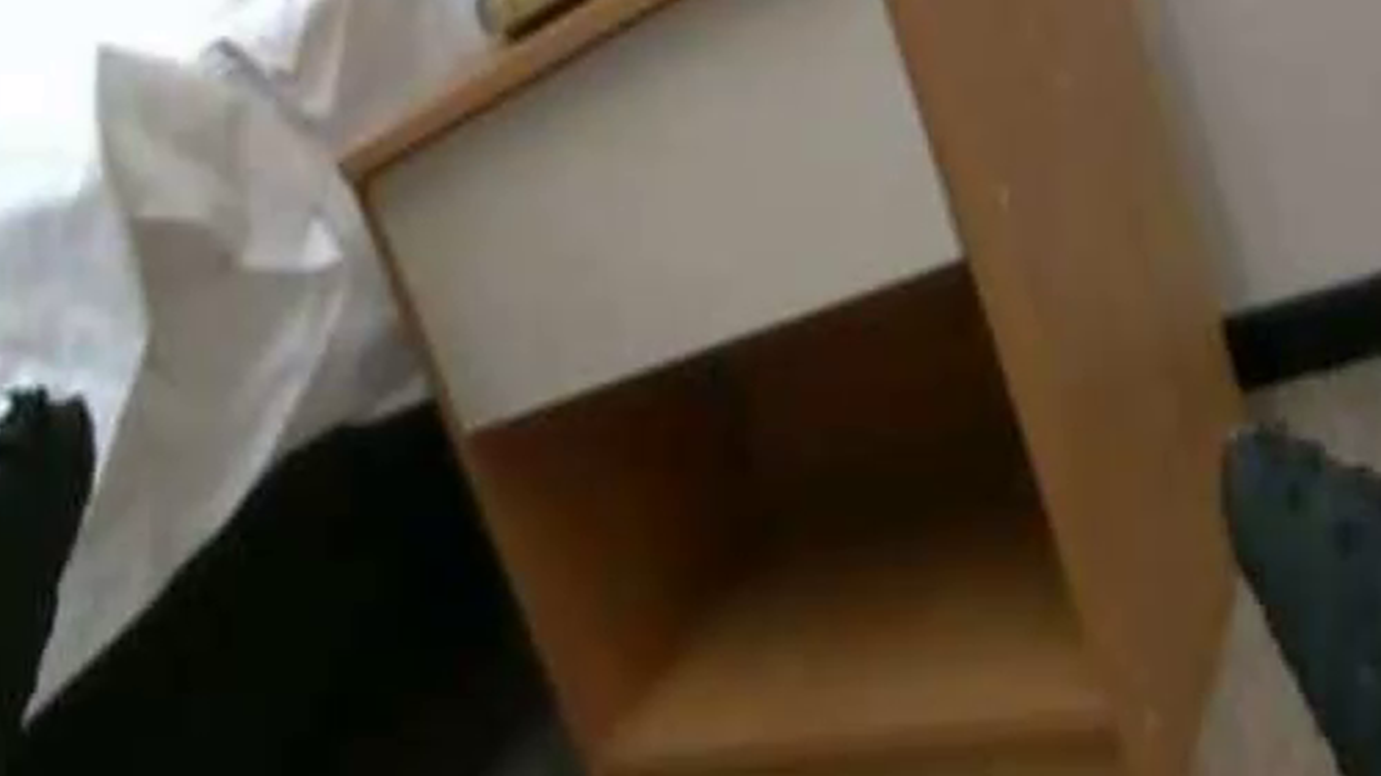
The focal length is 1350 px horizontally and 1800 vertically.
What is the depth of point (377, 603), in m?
0.969
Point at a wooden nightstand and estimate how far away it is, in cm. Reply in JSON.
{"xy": [802, 266], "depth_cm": 72.3}
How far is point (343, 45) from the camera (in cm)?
101.5
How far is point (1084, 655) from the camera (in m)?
0.768
